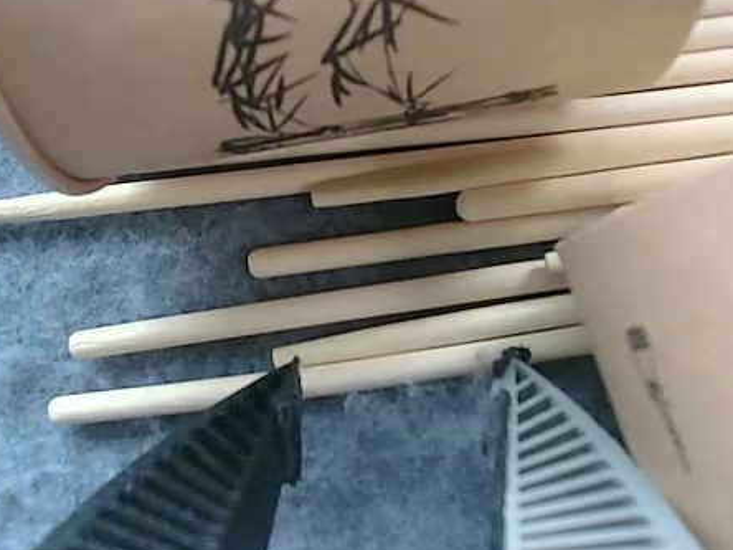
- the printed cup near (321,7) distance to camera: 9 cm
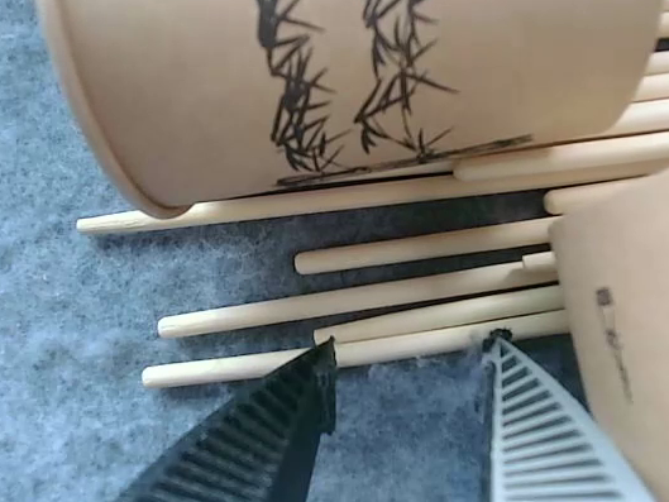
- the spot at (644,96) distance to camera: 13 cm
